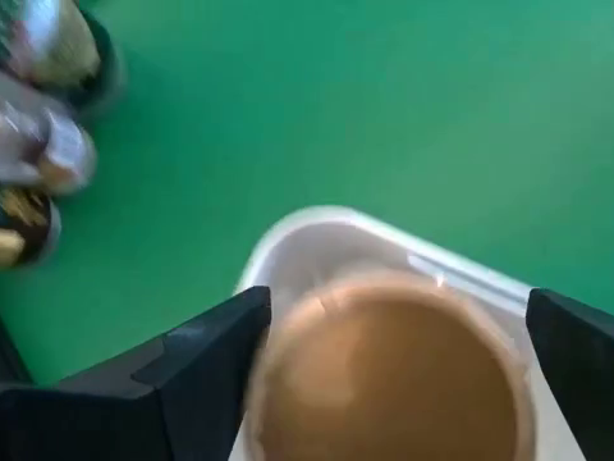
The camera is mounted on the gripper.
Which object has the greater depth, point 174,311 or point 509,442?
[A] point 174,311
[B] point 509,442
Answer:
[A]
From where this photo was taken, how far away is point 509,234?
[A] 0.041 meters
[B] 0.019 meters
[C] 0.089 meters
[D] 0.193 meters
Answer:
[D]
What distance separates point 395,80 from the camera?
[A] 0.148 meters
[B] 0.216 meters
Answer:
[B]
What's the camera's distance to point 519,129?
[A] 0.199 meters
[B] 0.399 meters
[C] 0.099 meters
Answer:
[A]
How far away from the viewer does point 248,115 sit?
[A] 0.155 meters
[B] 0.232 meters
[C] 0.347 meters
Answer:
[B]
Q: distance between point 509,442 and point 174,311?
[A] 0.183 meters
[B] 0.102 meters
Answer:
[A]
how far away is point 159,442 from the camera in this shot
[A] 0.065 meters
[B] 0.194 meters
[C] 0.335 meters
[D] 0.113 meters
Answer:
[A]
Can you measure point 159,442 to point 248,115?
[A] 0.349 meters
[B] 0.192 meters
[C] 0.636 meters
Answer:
[B]
